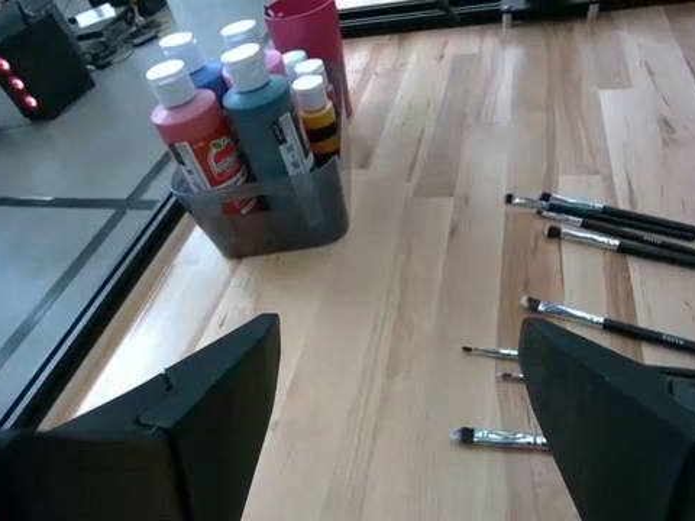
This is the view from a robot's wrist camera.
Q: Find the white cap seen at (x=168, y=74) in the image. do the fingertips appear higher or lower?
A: Lower
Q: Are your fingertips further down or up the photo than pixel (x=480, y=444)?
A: Up
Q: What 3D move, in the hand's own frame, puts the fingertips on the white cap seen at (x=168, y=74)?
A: 0.141 m left, then 0.069 m up, then 0.246 m forward
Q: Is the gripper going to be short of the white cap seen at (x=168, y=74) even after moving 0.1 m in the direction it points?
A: Yes
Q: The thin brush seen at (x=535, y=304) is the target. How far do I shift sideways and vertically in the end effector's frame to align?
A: 0.112 m right, then 0.082 m down
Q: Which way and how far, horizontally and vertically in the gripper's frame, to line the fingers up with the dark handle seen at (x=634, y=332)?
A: 0.164 m right, then 0.085 m down
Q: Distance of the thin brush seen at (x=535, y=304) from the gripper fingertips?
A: 0.245 m
